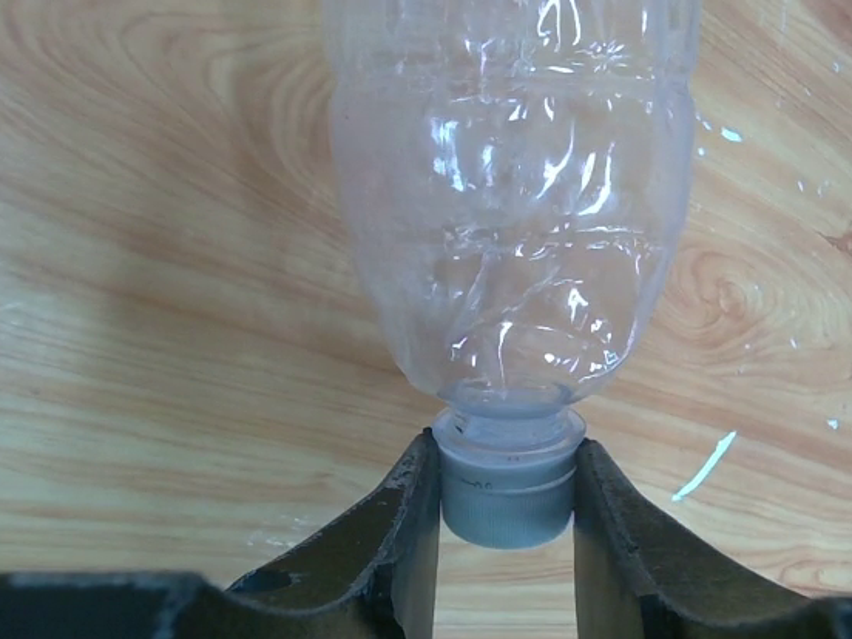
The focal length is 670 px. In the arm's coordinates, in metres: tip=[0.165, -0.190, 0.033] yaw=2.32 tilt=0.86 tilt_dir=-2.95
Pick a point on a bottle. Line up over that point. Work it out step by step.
Bottle: at (516, 108)
Where the gripper would land: (510, 454)
Offset right in the image ≈ -0.013 m
Offset up in the image ≈ 0.068 m
Image right, in the arm's axes = (cos(yaw), sin(yaw)) = (cos(2.32), sin(2.32)) = (-0.681, 0.732)
Image up, in the arm's axes = (-sin(yaw), cos(yaw)) = (-0.732, -0.681)
Move = offset right × image right + offset up × image up = -0.013 × (-0.681, 0.732) + 0.068 × (-0.732, -0.681) = (-0.041, -0.056) m
Goal = tip + move = (0.165, -0.190) + (-0.041, -0.056) = (0.124, -0.246) m
Length of the move = √((-0.041)² + (-0.056)²) = 0.069 m
Lined up already (within 0.02 m)? 0.069 ≥ 0.02, so no
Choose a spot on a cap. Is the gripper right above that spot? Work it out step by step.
Cap: at (507, 459)
Where the gripper would land: (510, 454)
Offset right in the image ≈ -0.009 m
Offset up in the image ≈ 0.005 m
Image right, in the arm's axes = (cos(yaw), sin(yaw)) = (cos(2.32), sin(2.32)) = (-0.681, 0.732)
Image up, in the arm's axes = (-sin(yaw), cos(yaw)) = (-0.732, -0.681)
Move = offset right × image right + offset up × image up = -0.009 × (-0.681, 0.732) + 0.005 × (-0.732, -0.681) = (0.002, -0.010) m
Goal = tip + move = (0.165, -0.190) + (0.002, -0.010) = (0.167, -0.200) m
Length of the move = √(0.002² + (-0.010)²) = 0.010 m
Lined up (within 0.02 m)? 0.010 < 0.02, so yes
